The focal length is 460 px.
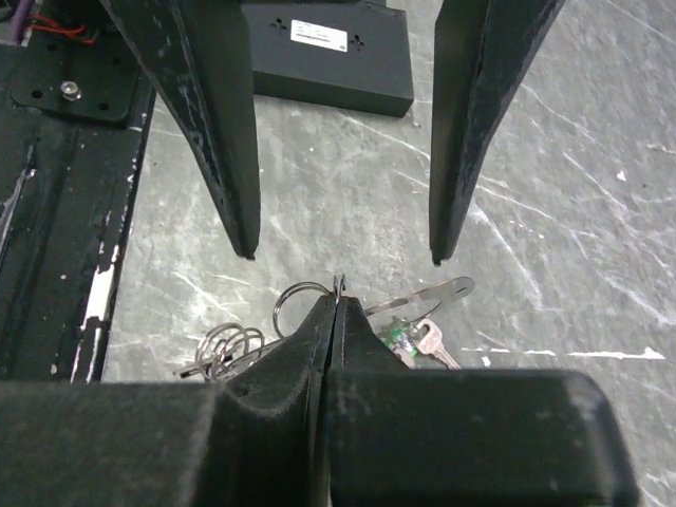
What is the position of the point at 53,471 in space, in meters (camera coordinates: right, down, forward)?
(-0.019, 0.014, 0.031)

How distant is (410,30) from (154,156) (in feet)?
0.886

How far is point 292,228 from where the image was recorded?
1.085 ft

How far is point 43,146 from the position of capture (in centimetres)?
30.3

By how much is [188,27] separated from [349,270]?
24.7cm

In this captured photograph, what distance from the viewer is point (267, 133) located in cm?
35.3

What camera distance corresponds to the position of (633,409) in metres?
0.352

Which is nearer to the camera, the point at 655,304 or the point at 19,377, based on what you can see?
the point at 19,377

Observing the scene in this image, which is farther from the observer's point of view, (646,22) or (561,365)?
(646,22)

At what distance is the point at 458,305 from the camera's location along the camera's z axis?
1.128ft

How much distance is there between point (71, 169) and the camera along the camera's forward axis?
11.95 inches

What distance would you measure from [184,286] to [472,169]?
9.11 inches

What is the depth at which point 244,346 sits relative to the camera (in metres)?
0.293

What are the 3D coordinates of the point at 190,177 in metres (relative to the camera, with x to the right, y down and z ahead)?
(-0.103, -0.053, 0.325)

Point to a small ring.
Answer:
(296,302)

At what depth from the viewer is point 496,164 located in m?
0.404

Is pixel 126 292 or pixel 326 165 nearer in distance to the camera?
pixel 126 292

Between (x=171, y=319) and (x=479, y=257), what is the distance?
232mm
